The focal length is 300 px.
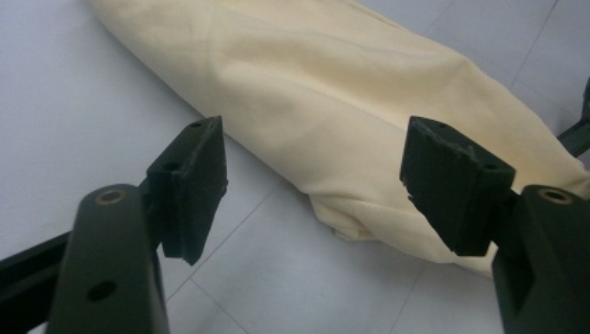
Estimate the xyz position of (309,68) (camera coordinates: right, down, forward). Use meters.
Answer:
(0.008, -0.058, 0.177)

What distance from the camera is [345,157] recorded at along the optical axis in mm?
155

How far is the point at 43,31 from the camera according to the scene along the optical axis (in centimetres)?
19.1

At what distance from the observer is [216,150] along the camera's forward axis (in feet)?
0.33

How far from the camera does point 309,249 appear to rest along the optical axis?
6.35 inches

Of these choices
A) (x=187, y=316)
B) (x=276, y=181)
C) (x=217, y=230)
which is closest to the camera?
(x=187, y=316)

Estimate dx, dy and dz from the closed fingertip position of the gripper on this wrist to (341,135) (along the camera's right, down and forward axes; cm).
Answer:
(1.9, -1.2, 4.8)

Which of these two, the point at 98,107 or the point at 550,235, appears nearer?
the point at 550,235

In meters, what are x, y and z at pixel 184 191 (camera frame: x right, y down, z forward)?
(-0.028, 0.006, 0.077)

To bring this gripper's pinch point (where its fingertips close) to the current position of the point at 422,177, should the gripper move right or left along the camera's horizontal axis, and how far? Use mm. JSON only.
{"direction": "right", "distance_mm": 37}

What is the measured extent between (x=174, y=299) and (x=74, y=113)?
119mm

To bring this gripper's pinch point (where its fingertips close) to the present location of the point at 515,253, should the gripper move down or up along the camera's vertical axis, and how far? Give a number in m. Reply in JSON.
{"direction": "down", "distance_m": 0.025}

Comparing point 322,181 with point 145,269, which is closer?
point 145,269

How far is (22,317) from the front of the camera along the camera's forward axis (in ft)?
0.20

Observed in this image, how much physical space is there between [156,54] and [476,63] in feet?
0.89

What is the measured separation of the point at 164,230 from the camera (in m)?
0.08

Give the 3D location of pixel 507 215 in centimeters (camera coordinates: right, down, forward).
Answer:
(5.4, 1.2, 7.6)

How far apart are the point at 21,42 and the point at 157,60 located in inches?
3.60

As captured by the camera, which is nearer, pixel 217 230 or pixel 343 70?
pixel 217 230

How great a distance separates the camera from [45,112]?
0.17 meters

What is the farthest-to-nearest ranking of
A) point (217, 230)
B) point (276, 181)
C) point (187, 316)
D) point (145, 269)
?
point (276, 181) → point (217, 230) → point (187, 316) → point (145, 269)

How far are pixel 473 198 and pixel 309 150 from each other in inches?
3.52

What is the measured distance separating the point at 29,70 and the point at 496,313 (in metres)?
0.30

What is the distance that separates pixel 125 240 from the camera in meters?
0.06

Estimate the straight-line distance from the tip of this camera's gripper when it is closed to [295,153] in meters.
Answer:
0.05

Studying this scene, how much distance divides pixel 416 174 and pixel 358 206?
50mm

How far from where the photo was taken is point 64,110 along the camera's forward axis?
16.8 cm
